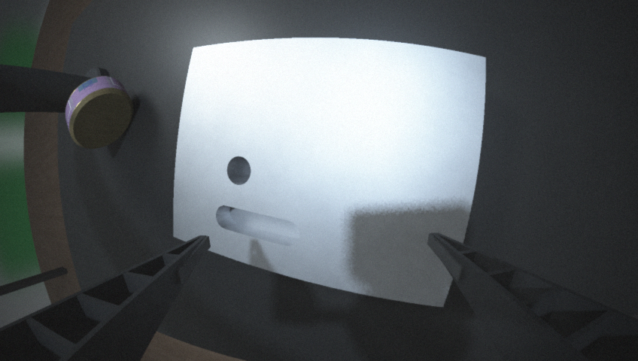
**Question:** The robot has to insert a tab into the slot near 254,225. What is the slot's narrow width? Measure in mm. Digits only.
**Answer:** 17

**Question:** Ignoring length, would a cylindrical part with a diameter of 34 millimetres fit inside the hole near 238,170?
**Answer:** no

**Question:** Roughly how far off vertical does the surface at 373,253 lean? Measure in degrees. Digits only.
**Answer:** 90

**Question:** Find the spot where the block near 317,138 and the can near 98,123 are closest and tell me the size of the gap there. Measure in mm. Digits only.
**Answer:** 118

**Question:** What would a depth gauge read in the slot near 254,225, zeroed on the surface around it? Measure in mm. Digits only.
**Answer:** 18

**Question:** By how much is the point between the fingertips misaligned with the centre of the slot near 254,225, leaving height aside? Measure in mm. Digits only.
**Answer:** 54

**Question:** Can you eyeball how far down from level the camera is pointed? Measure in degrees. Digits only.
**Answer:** 74

